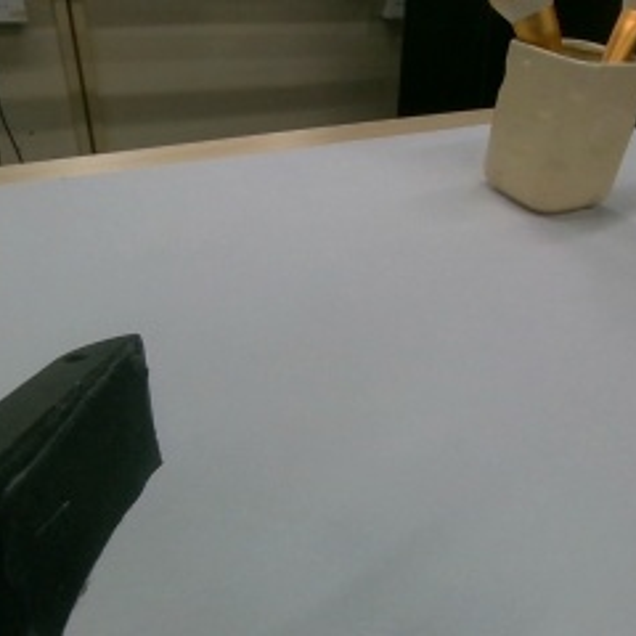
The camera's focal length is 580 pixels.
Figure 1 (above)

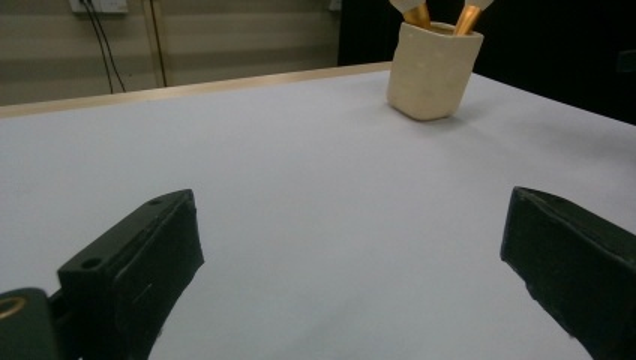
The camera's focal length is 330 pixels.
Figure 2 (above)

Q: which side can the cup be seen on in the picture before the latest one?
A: right
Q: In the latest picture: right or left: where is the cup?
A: right
